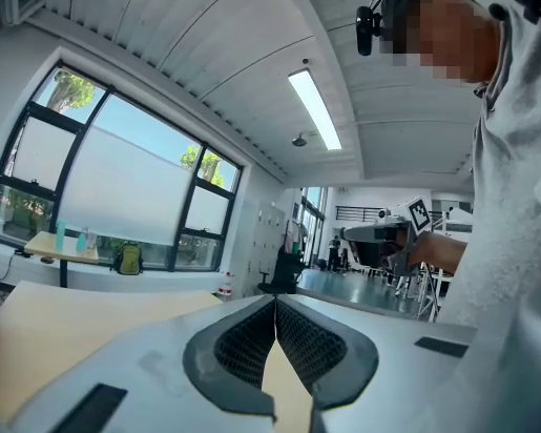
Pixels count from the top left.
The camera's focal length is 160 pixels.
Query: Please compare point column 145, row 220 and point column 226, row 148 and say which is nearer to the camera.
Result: Point column 145, row 220 is the nearer one.
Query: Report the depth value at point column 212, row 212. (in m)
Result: Approximately 2.78 m.
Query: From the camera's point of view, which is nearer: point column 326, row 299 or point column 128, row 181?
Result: Point column 128, row 181 is in front.
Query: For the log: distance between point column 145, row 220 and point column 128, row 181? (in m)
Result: It comes to 0.58 m.
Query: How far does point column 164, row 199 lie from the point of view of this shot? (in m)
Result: That's 2.10 m.
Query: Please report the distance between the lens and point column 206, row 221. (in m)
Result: Point column 206, row 221 sits about 2.70 m away.
